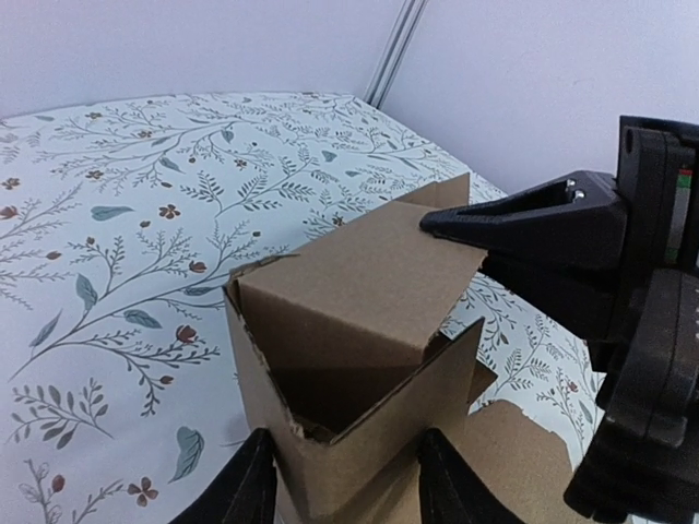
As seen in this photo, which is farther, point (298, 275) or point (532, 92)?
point (532, 92)

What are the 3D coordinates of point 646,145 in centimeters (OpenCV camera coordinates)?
(8.5, -3.1, 7.9)

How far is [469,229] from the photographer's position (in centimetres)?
12.8

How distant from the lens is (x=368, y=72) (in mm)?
679

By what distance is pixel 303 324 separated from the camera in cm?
9.6

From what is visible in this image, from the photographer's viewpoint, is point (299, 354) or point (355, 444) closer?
point (355, 444)

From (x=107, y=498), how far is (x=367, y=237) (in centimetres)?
15.3

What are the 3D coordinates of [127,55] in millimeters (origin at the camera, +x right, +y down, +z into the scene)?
(-253, -231, 335)

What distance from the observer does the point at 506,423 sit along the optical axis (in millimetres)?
214

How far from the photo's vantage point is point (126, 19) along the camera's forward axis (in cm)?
30.5

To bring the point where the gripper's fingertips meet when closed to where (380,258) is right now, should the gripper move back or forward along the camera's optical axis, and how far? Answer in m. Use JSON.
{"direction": "forward", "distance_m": 0.028}

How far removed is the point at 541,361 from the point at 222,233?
0.275 m

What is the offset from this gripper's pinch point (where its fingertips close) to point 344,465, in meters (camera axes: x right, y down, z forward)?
(-0.001, -0.008, -0.021)

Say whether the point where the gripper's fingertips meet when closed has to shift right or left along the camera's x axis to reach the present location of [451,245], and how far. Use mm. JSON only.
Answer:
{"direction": "right", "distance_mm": 38}

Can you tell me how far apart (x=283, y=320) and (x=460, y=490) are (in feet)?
0.203

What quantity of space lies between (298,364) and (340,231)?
0.055m

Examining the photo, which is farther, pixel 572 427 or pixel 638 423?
pixel 572 427

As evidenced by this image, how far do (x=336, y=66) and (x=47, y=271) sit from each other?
577 mm

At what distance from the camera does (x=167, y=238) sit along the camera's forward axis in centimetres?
23.4

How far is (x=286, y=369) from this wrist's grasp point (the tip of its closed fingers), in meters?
0.029

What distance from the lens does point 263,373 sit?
8.2 centimetres

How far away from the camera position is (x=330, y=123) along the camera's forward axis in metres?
0.509

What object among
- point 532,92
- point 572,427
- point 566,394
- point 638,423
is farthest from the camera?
point 532,92

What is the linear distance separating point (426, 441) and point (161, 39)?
47.2cm

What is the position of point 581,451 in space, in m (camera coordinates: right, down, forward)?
(0.175, 0.146, 0.213)

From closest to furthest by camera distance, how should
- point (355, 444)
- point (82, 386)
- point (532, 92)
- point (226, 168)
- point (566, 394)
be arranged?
1. point (355, 444)
2. point (82, 386)
3. point (566, 394)
4. point (226, 168)
5. point (532, 92)

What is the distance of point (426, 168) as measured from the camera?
0.509 metres
